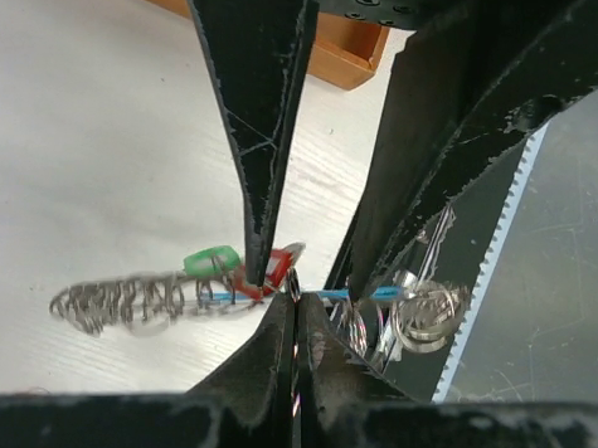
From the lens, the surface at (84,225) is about 333 millimetres away.
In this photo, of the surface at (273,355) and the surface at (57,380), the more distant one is the surface at (57,380).
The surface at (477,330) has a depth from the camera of 424 millimetres.
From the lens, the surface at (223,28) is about 76 millimetres away.
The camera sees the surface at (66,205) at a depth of 329 millimetres.
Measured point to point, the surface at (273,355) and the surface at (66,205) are 283 millimetres apart.
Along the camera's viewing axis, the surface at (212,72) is 85 millimetres out.
